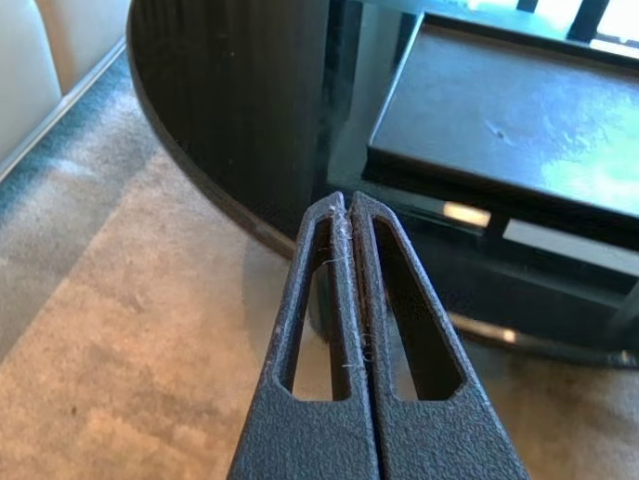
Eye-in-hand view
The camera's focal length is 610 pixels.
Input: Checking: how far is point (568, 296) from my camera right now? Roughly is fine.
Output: Approx. 448 mm
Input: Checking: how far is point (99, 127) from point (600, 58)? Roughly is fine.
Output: Approx. 931 mm
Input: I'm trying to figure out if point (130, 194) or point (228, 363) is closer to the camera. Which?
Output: Point (228, 363)
